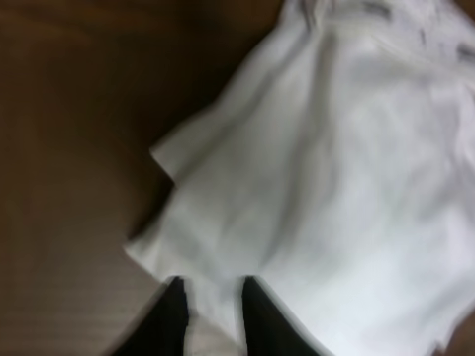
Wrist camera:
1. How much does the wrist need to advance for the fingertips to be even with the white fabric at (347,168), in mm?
104
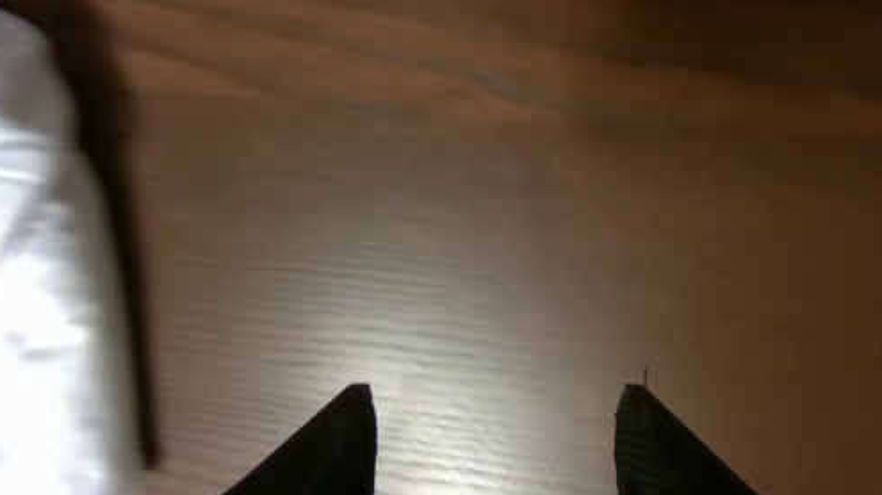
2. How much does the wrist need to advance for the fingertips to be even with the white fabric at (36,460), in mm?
90
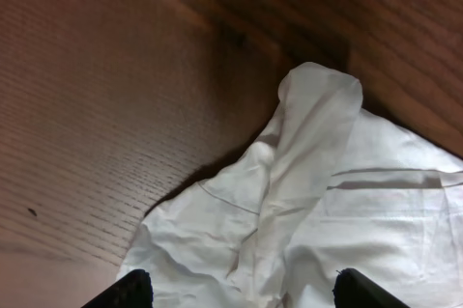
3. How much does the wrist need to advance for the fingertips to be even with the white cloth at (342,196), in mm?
114
